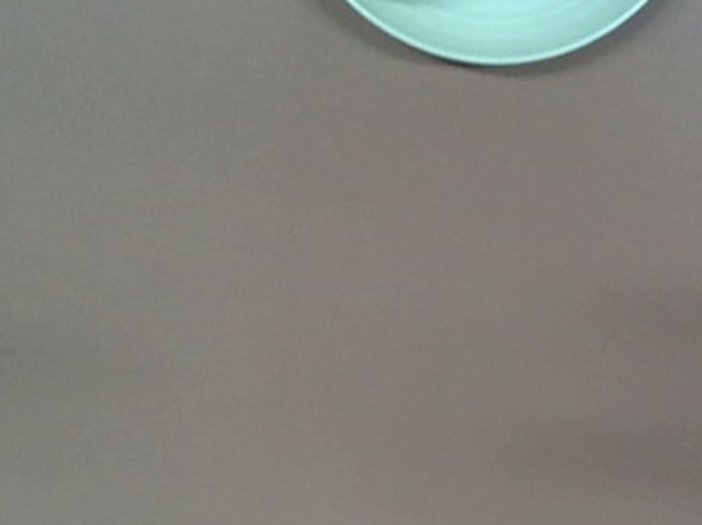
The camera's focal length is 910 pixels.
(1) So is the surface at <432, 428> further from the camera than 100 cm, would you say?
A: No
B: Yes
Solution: A
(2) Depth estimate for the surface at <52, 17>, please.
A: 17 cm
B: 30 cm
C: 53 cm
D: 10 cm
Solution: C
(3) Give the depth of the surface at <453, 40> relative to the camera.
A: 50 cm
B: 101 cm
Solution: A
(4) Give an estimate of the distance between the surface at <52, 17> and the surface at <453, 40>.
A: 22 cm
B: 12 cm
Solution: A
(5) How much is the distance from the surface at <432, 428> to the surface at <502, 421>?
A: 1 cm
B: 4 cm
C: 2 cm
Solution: B
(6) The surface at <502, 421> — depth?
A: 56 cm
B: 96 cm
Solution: A
